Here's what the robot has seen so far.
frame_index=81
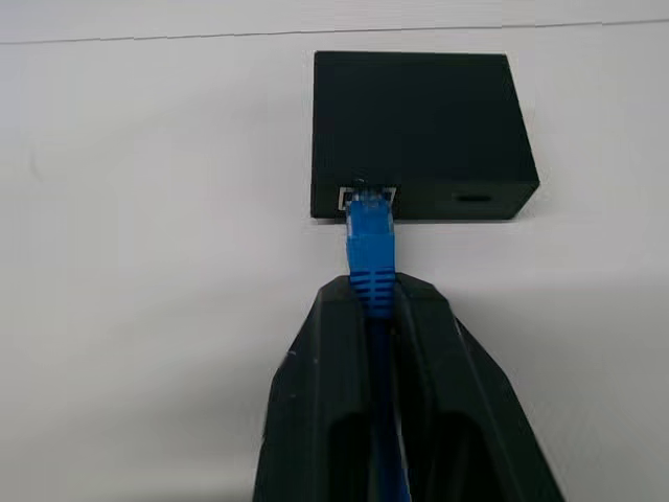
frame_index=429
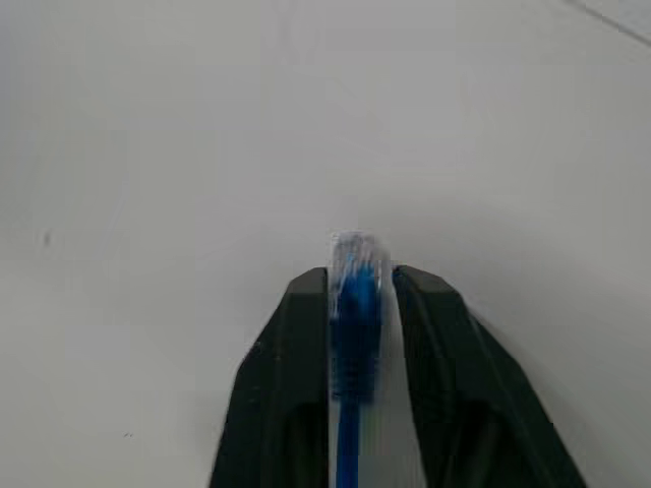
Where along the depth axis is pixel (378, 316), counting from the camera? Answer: 9.6 centimeters
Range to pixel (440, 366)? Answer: 6.4 centimeters
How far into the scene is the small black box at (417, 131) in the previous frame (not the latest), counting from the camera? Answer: 10.3 centimeters
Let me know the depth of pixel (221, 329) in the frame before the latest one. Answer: 10.0 centimeters
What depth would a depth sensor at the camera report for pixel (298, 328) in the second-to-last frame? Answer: 10.0 centimeters
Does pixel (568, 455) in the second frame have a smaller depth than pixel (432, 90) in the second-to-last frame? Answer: Yes
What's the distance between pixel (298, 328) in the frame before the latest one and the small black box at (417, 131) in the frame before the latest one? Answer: 5.7 centimeters
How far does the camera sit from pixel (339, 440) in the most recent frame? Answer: 9.1 centimeters
